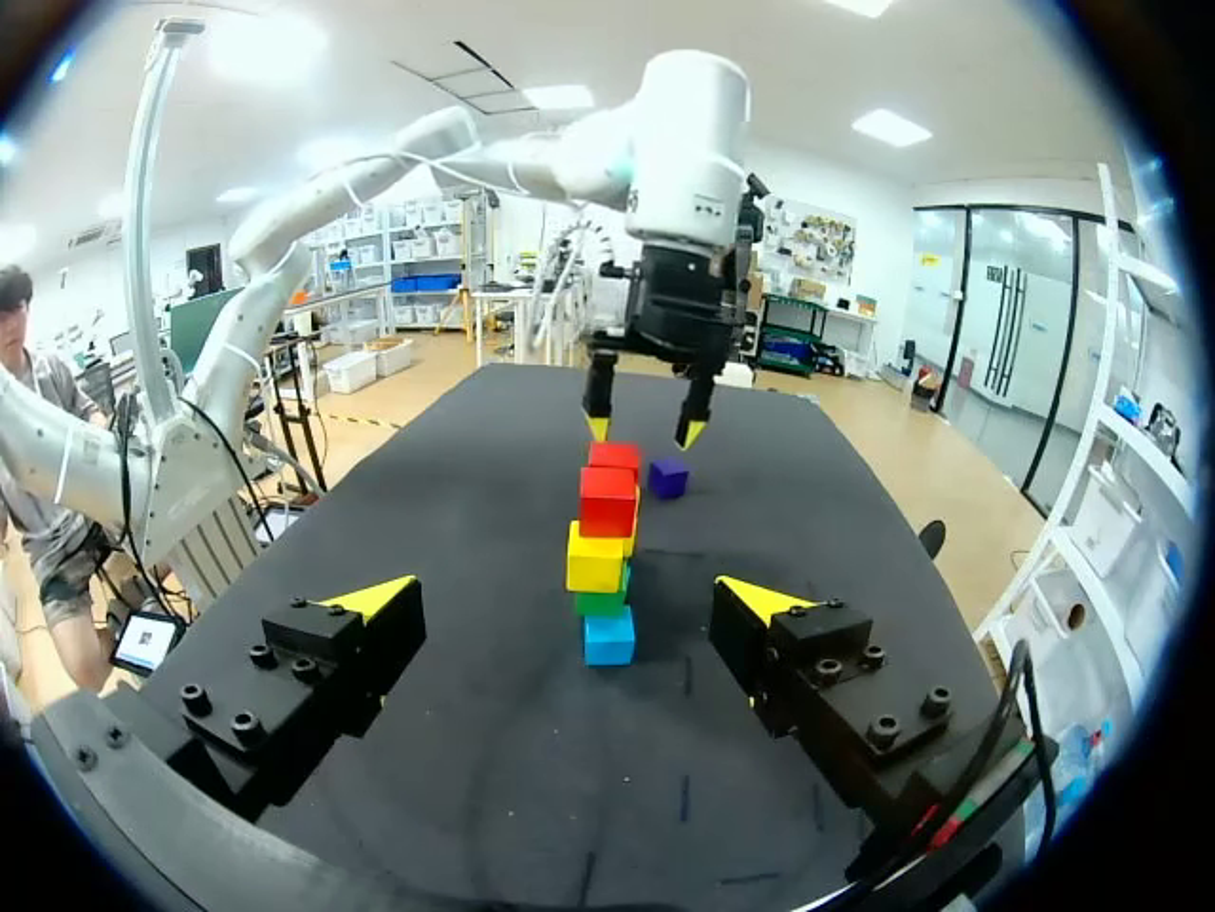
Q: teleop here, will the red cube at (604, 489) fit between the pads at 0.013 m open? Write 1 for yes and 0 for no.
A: 0
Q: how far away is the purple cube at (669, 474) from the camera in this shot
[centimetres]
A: 40.1 cm
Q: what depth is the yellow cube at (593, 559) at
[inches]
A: 8.3 in
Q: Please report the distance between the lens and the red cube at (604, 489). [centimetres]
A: 21.6 cm
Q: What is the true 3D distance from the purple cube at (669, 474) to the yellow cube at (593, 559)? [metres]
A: 0.209 m
